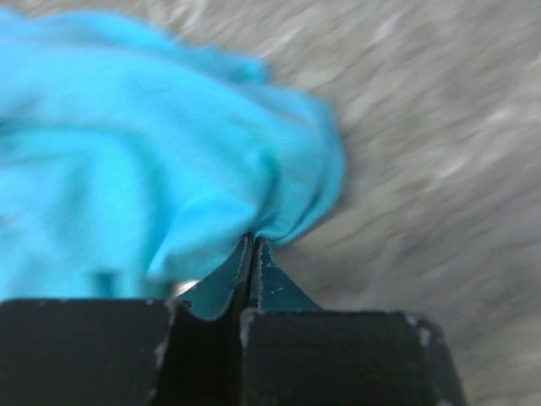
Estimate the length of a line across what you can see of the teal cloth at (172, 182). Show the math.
Real span ≈ 10.8 cm
Opposite edges: (172, 37), (172, 281)
Span in the image = 281 − 37 = 244 px
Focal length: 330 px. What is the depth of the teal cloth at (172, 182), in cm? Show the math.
Distance from the camera = focal length × real span / span in the image = 330 × 10.8 / 244 = 14.6 cm
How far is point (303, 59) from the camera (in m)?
0.164
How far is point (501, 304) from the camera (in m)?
0.135
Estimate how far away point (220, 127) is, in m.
0.129
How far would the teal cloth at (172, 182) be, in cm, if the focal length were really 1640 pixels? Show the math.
Distance from the camera = focal length × real span / span in the image = 1640 × 10.8 / 244 = 72.6 cm
